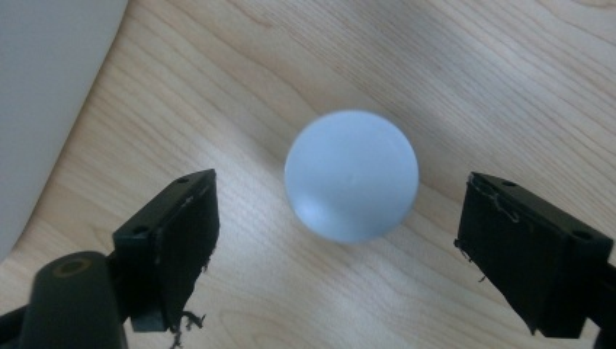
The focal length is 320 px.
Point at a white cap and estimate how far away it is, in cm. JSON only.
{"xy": [352, 170], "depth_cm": 9.4}
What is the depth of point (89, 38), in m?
0.123
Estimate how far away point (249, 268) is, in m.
0.158
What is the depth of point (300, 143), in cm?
9.4
